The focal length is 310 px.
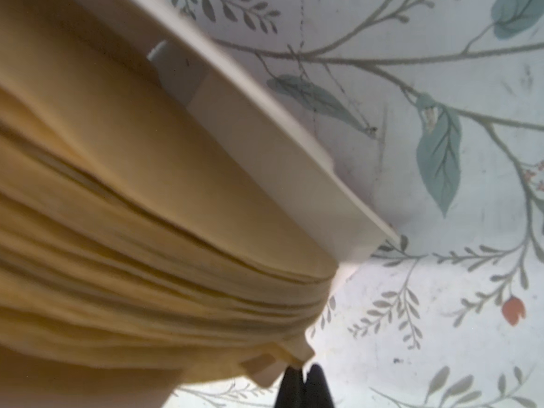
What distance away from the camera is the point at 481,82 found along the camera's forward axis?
99mm

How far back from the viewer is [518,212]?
0.335ft

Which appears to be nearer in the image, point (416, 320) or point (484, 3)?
point (484, 3)

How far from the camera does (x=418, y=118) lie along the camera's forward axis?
106 millimetres

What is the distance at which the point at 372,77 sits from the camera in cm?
10.8

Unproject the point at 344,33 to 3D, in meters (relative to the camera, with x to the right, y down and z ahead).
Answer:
(0.026, -0.056, 0.108)

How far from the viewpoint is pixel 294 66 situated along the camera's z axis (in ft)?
0.38

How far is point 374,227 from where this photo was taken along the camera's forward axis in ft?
0.38

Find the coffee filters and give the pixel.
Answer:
(68, 221)

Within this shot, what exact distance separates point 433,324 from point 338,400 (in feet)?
0.17

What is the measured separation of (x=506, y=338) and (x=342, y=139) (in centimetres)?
9.5

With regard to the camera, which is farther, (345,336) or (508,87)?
(345,336)

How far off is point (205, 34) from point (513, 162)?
0.392ft

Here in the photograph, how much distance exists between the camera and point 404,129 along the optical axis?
0.11m

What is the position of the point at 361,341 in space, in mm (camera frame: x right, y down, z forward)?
(37, 53, 127)

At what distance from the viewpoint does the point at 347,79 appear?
0.11 m

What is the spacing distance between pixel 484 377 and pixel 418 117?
9.8cm

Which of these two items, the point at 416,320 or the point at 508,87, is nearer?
the point at 508,87
